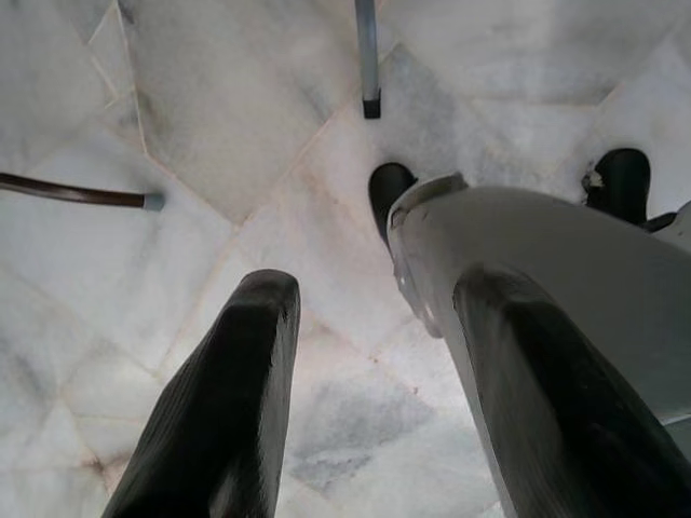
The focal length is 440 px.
depth to the pale marble floor at (238, 120): 608 mm
nearer item, the surface at (189, 155) vs the surface at (476, 277): the surface at (476, 277)
the surface at (140, 153) camera range: 631 mm
camera range to the surface at (134, 332): 693 mm
sensor-to-surface at (81, 50) distance: 607 mm
the surface at (38, 112) observed depth: 631 mm
3D distance between the surface at (81, 50) and the pale marble floor at (238, 120): 241 mm
